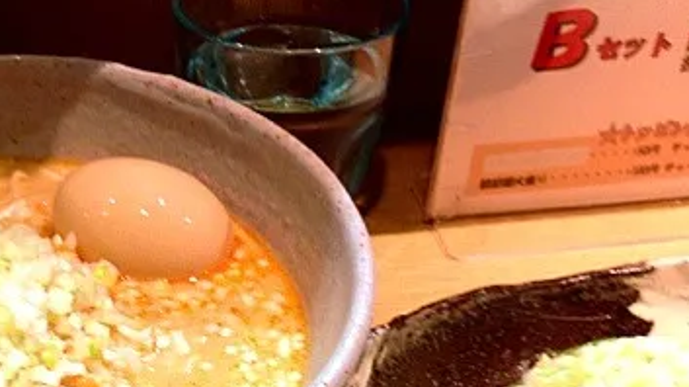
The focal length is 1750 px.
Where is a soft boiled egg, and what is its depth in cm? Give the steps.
Position in the image: (143, 217)
Opposite edges: (57, 194), (231, 243)
Size in pixels = sqrt((231 - 57)^2 + (243 - 194)^2) = 181 px
Real size: about 5.2 cm
Distance from the camera = focal length * real size / size in pixels = 1750 * 5.2 / 181 = 50.3 cm
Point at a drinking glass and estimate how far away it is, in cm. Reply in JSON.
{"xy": [295, 45], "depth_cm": 57.8}
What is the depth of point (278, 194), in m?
0.50
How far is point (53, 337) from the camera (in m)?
0.47
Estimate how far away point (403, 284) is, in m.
0.56
